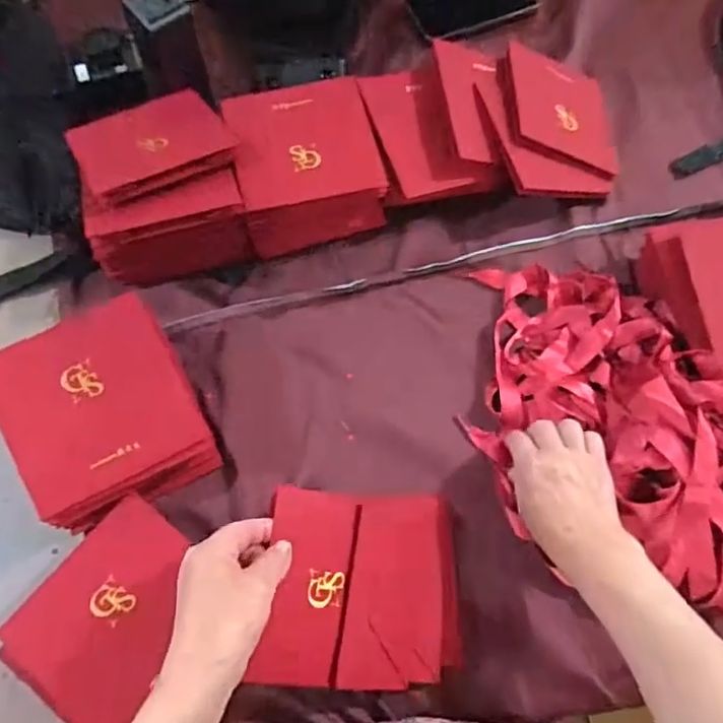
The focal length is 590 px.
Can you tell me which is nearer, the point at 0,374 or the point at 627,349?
the point at 0,374

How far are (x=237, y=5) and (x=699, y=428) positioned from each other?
70.5 centimetres

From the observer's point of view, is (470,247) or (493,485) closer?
(493,485)

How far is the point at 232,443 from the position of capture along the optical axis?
548 millimetres

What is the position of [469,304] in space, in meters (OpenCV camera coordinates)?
(0.112, -0.060, 0.613)

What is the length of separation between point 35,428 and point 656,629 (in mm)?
479

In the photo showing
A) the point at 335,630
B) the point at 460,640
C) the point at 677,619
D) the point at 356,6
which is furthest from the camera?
the point at 356,6

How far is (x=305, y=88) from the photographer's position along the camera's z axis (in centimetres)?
61.8

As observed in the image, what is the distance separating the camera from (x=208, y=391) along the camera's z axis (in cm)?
56.9

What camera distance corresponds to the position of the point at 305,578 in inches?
17.63

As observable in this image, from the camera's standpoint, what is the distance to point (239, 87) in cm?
70.0

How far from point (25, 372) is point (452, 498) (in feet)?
1.251

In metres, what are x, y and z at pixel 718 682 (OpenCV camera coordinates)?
(0.221, 0.199, 0.365)

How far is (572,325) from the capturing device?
585 mm

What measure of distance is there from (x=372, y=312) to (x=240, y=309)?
0.135m

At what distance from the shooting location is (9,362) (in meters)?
0.477

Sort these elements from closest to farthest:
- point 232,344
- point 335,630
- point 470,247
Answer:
1. point 335,630
2. point 232,344
3. point 470,247

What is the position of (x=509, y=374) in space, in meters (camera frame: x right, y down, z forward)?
(0.144, 0.012, 0.574)

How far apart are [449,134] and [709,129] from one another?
0.324 metres

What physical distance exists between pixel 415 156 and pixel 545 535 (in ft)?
1.263

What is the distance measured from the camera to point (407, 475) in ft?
1.879

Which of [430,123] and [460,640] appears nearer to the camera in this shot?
[460,640]

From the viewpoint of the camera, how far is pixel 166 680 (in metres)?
0.344
